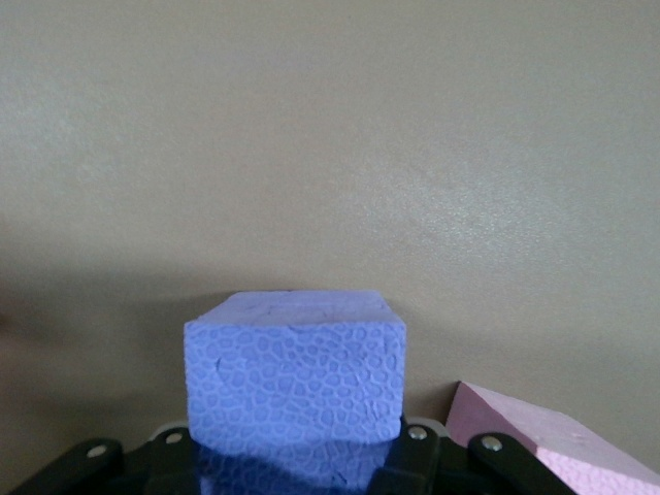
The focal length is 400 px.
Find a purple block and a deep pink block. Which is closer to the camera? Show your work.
Purple block: at (292, 370), depth ≈ 10.4 cm
Deep pink block: at (590, 464), depth ≈ 12.7 cm
Compare the depths: 10.4 < 12.7
Closer: purple block
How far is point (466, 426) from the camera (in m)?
0.170
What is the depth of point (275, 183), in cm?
18.0
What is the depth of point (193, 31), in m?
0.177
